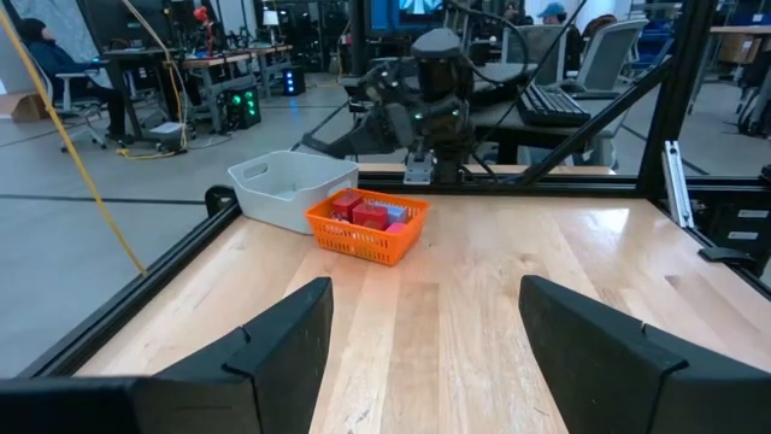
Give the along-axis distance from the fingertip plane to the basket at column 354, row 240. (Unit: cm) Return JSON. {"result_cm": 39.1}
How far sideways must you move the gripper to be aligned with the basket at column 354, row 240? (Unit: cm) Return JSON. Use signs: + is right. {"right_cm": -5.8}
